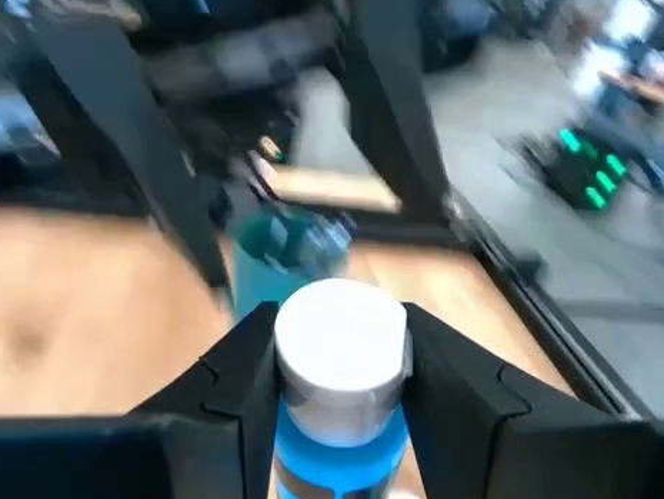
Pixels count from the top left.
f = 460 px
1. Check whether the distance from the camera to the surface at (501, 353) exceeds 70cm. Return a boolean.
False
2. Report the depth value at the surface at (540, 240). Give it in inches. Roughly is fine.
About 110in from the camera.
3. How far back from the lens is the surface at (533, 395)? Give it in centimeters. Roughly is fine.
The depth is 7cm.
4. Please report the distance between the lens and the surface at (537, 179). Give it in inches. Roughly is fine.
Maybe 145in.
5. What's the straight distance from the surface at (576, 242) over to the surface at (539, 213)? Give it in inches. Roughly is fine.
Roughly 13in in a straight line.
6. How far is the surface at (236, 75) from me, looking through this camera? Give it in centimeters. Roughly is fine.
Its depth is about 14cm.
